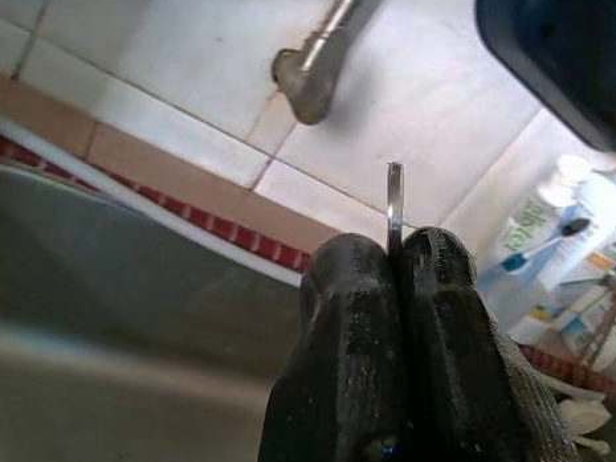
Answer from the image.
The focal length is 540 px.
[request] Relative to the camera, is point (x=535, y=152) farther off than point (x=323, y=279)?
A: Yes B: No
[reply] A
[request] Looking at this photo, would you say point (x=563, y=302) is nearer to the camera than point (x=52, y=197)?
A: Yes B: No
[reply] B
[request] point (x=465, y=152) vs point (x=240, y=283), which is further away
A: point (x=240, y=283) B: point (x=465, y=152)
[reply] B
[request] How far apart are point (x=563, y=302) and point (x=323, y=279) in real space, point to point?
A: 50.1 cm B: 32.6 cm C: 21.2 cm
[reply] A
[request] What depth would a depth sensor at the camera report for point (x=612, y=43)?
A: 39.3 cm B: 170.3 cm C: 81.8 cm
[reply] A
